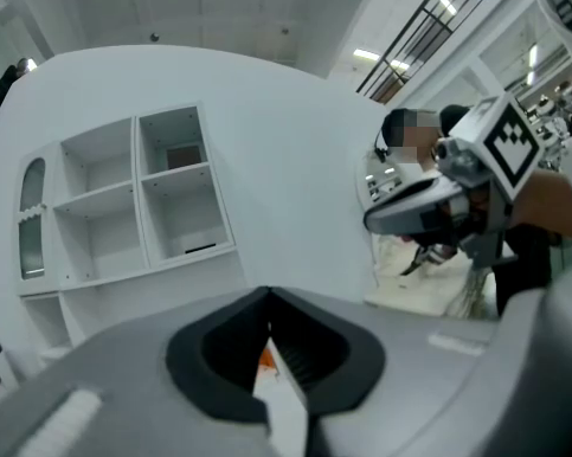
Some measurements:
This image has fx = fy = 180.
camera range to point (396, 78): 285.3 centimeters
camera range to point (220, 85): 91.7 centimeters
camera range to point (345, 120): 124.0 centimeters
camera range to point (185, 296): 69.9 centimeters
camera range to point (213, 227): 78.0 centimeters
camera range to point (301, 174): 100.4 centimeters
